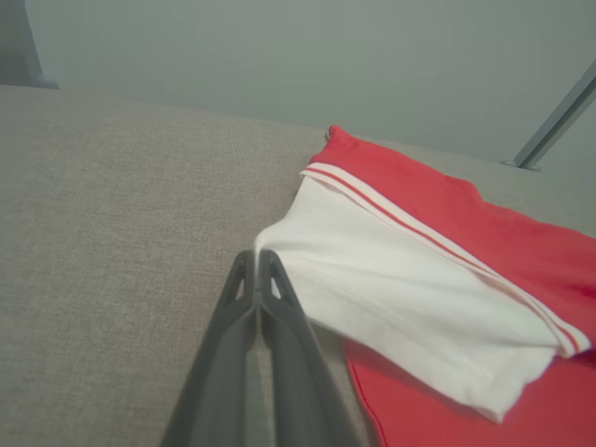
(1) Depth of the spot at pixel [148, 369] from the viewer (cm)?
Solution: Roughly 11 cm.
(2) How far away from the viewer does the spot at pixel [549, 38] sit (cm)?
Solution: Roughly 53 cm.
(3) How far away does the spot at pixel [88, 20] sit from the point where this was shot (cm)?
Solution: Roughly 45 cm.
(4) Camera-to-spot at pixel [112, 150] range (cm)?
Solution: Roughly 19 cm.
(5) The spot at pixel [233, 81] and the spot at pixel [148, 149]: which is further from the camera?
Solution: The spot at pixel [233, 81].
